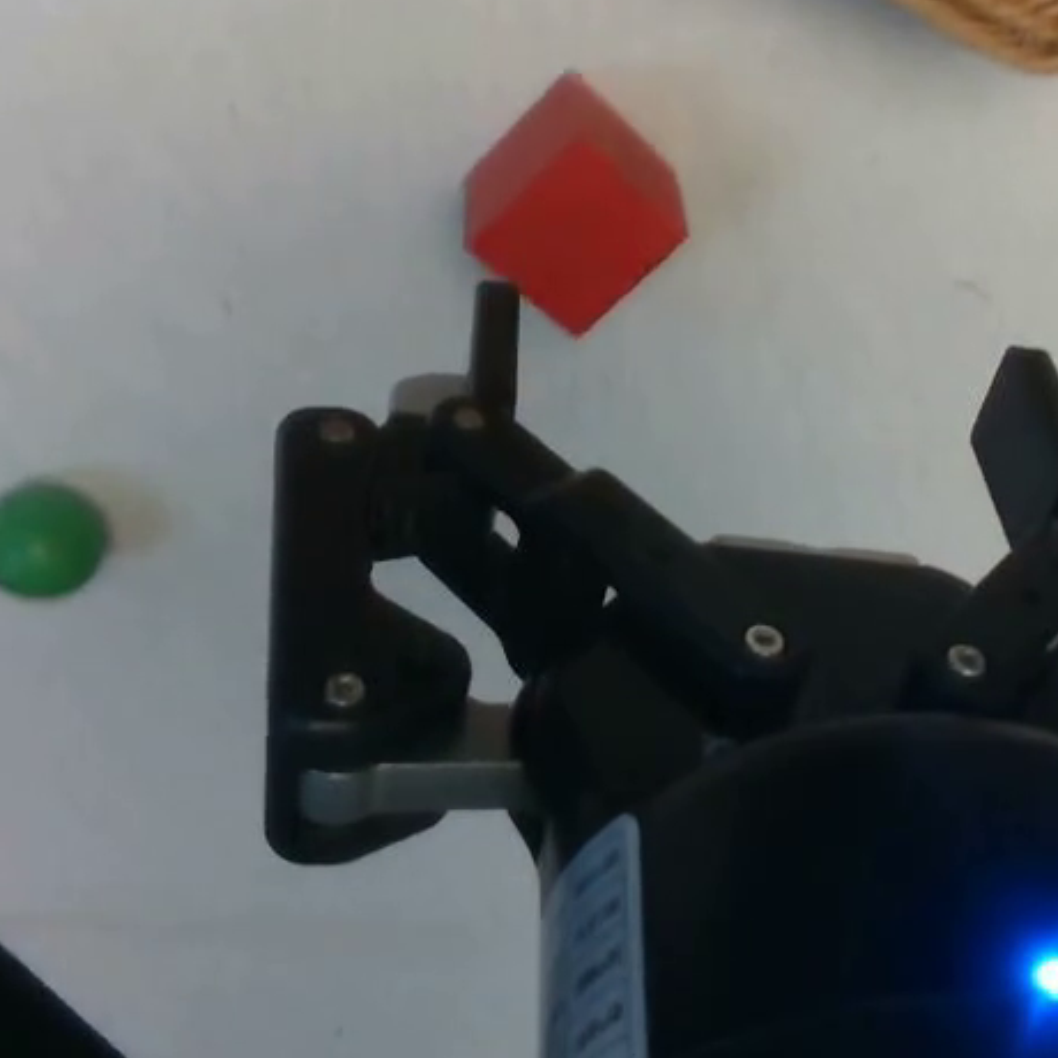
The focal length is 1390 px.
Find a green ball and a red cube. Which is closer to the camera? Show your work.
Green ball: at (37, 539), depth ≈ 50.0 cm
Red cube: at (571, 203), depth ≈ 40.9 cm
Depths: 40.9 < 50.0
Closer: red cube
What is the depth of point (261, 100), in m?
0.436
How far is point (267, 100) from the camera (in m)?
0.437
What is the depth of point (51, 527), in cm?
50.2
